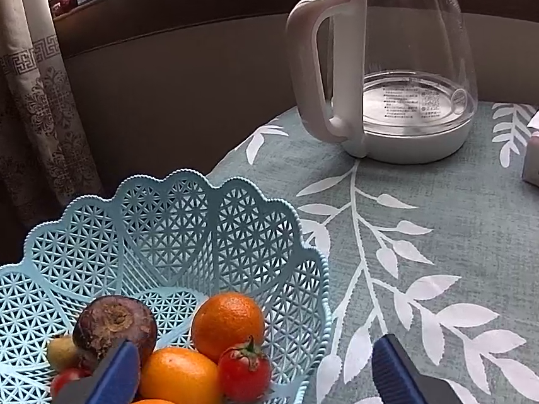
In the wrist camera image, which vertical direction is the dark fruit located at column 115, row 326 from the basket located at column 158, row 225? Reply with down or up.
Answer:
down
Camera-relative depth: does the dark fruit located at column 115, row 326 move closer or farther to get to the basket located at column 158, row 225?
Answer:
farther
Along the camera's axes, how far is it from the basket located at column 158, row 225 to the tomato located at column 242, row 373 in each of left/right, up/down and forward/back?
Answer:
right: 0.062 metres, down: 0.070 metres, back: 0.099 metres
